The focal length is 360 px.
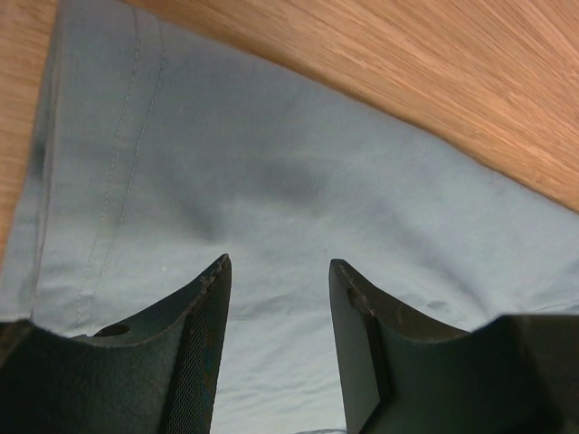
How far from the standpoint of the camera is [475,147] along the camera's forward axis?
185mm

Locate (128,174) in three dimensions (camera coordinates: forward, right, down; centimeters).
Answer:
(12.9, -5.9, -1.6)

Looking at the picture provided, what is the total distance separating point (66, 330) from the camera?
170 mm

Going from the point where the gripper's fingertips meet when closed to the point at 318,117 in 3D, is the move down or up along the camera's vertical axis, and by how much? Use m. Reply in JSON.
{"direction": "up", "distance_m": 0.058}

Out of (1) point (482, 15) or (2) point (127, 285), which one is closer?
(1) point (482, 15)

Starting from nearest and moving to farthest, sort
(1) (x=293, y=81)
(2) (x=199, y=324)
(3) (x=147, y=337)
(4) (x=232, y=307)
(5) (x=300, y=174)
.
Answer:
(3) (x=147, y=337) → (2) (x=199, y=324) → (1) (x=293, y=81) → (5) (x=300, y=174) → (4) (x=232, y=307)

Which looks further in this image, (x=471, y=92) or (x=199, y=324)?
(x=471, y=92)

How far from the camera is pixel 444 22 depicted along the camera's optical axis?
133mm

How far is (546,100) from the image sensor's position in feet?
0.590

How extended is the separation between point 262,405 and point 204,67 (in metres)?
0.291

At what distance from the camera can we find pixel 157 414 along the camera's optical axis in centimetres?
6.6

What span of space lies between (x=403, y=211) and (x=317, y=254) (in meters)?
0.052

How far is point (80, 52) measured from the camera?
0.101m

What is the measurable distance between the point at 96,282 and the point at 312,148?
0.367 feet

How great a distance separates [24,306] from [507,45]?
23.7cm

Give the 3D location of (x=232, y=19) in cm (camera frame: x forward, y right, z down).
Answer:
(10.9, -1.8, -6.2)

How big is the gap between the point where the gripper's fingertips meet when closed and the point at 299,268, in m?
0.051

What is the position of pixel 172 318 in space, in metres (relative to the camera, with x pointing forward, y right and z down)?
(0.083, -0.028, 0.023)

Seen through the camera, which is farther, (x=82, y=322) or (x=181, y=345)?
(x=82, y=322)

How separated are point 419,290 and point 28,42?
25.2 cm

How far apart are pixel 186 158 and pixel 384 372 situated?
101 mm

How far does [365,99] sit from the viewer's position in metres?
0.144

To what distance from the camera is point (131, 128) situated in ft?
0.393

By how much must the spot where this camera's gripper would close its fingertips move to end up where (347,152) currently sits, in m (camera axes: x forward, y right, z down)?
(0.007, 0.029, -0.048)

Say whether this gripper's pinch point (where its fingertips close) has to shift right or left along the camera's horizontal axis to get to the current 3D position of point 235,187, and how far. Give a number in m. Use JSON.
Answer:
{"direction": "left", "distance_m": 0.020}

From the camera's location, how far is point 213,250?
0.548ft

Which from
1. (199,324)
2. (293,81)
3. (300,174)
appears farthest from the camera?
(300,174)
